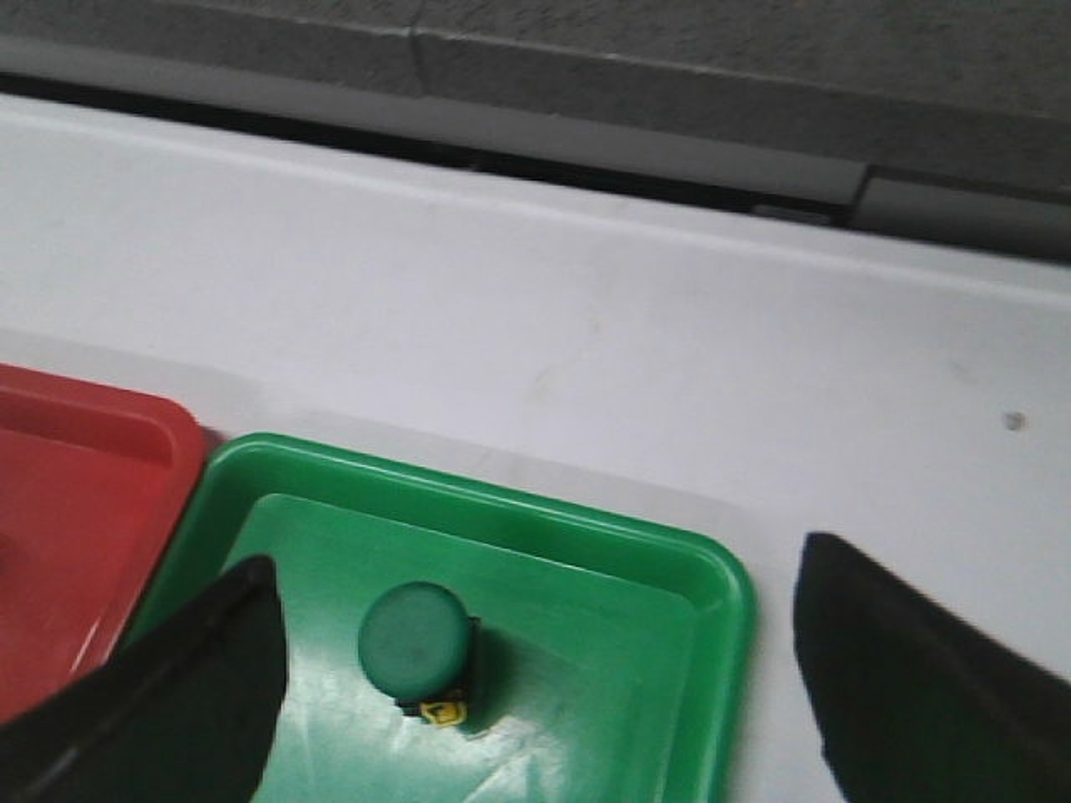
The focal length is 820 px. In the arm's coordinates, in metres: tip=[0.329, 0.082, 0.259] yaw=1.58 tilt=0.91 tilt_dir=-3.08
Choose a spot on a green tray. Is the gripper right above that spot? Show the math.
Green tray: pixel (620, 618)
Spot straight below the gripper: (592, 786)
Gap right in the image: about 0.015 m
Gap up in the image: about 0.063 m
Image right, in the arm's axes = (cos(yaw), sin(yaw)) = (cos(1.58), sin(1.58)) = (-0.009, 1.000)
Image up, in the arm's axes = (-sin(yaw), cos(yaw)) = (-1.000, -0.009)
Move = gap right * image right + gap up * image up = 0.015 * (-0.009, 1.000) + 0.063 * (-1.000, -0.009) = (-0.063, 0.014) m
New position = tip + move = (0.329, 0.082) + (-0.063, 0.014) = (0.266, 0.096) m
Length of the move = sqrt((-0.063)^2 + 0.014^2) = 0.065 m
Lined up (within 0.02 m)? 0.065 >= 0.02, so no
